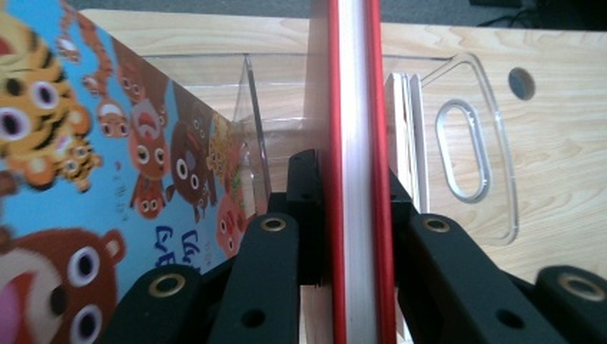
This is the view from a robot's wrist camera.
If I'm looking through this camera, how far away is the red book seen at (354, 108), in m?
The red book seen at (354, 108) sits 0.075m from the camera.
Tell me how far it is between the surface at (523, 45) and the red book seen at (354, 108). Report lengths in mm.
A straight line from the surface at (523, 45) to the red book seen at (354, 108) would be 517mm long.
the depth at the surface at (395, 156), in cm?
The distance between the lens and the surface at (395, 156) is 21.0cm.
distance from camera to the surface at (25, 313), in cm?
The distance between the lens and the surface at (25, 313) is 7.9cm.
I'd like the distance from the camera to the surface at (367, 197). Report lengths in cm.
Seen from the camera, the surface at (367, 197) lies at a depth of 7.1cm.
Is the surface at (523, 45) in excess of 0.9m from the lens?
no
